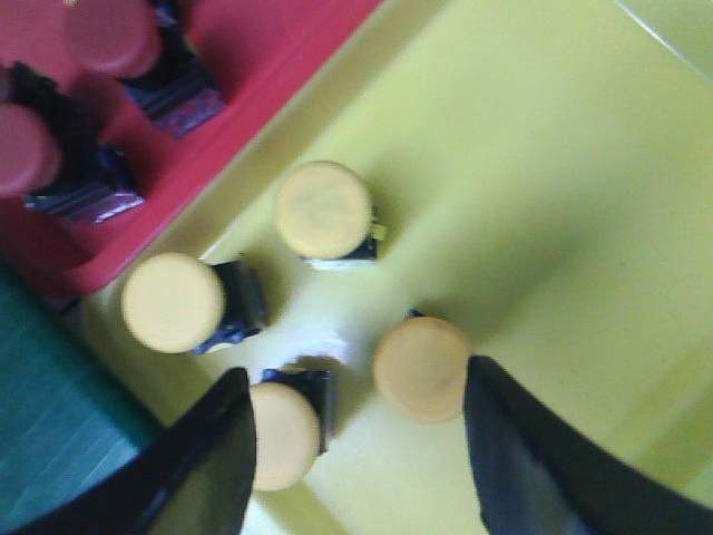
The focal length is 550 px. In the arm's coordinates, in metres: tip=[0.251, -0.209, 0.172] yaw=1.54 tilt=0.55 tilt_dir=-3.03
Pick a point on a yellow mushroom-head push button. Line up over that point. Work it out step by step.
Yellow mushroom-head push button: at (421, 356)
Where the gripper would land: (387, 384)
Offset right in the picture ≈ 0.014 m
Offset up in the picture ≈ 0.010 m
Picture right, in the arm's axes = (cos(yaw), sin(yaw)) = (cos(1.54), sin(1.54)) = (0.031, 1.000)
Picture up, in the arm's axes = (-sin(yaw), cos(yaw)) = (-1.000, 0.031)
Move = offset right * picture right + offset up * picture up = 0.014 * (0.031, 1.000) + 0.010 * (-1.000, 0.031) = (-0.010, 0.014) m
New position = tip + move = (0.251, -0.209) + (-0.010, 0.014) = (0.241, -0.195) m
Distance to move = sqrt((-0.010)^2 + 0.014^2) = 0.017 m
Lined up before moving (within 0.02 m)? 0.017 < 0.02, so yes
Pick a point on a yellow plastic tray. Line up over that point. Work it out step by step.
Yellow plastic tray: at (528, 139)
Where the gripper would land: (387, 384)
Offset right in the picture ≈ 0.071 m
Offset up in the picture ≈ 0.115 m
Picture right, in the arm's axes = (cos(yaw), sin(yaw)) = (cos(1.54), sin(1.54)) = (0.031, 1.000)
Picture up, in the arm's axes = (-sin(yaw), cos(yaw)) = (-1.000, 0.031)
Move = offset right * picture right + offset up * picture up = 0.071 * (0.031, 1.000) + 0.115 * (-1.000, 0.031) = (-0.113, 0.075) m
New position = tip + move = (0.251, -0.209) + (-0.113, 0.075) = (0.138, -0.134) m
Distance to move = sqrt((-0.113)^2 + 0.075^2) = 0.136 m
Lined up before moving (within 0.02 m)? 0.136 >= 0.02, so no
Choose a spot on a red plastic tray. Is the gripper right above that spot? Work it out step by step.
Red plastic tray: at (261, 47)
Where the gripper would land: (387, 384)
Offset right in the picture ≈ -0.064 m
Offset up in the picture ≈ 0.173 m
Picture right, in the arm's axes = (cos(yaw), sin(yaw)) = (cos(1.54), sin(1.54)) = (0.031, 1.000)
Picture up, in the arm's axes = (-sin(yaw), cos(yaw)) = (-1.000, 0.031)
Move = offset right * picture right + offset up * picture up = -0.064 * (0.031, 1.000) + 0.173 * (-1.000, 0.031) = (-0.175, -0.059) m
New position = tip + move = (0.251, -0.209) + (-0.175, -0.059) = (0.076, -0.268) m
Distance to move = sqrt((-0.175)^2 + (-0.059)^2) = 0.185 m
Lined up (within 0.02 m)? 0.185 >= 0.02, so no
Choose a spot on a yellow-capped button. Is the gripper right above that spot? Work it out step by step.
Yellow-capped button: at (172, 298)
Where the gripper would land: (387, 384)
Offset right in the picture ≈ -0.079 m
Offset up in the picture ≈ 0.034 m
Picture right, in the arm's axes = (cos(yaw), sin(yaw)) = (cos(1.54), sin(1.54)) = (0.031, 1.000)
Picture up, in the arm's axes = (-sin(yaw), cos(yaw)) = (-1.000, 0.031)
Move = offset right * picture right + offset up * picture up = -0.079 * (0.031, 1.000) + 0.034 * (-1.000, 0.031) = (-0.036, -0.078) m
New position = tip + move = (0.251, -0.209) + (-0.036, -0.078) = (0.215, -0.287) m
Distance to move = sqrt((-0.036)^2 + (-0.078)^2) = 0.086 m
Lined up (within 0.02 m)? 0.086 >= 0.02, so no
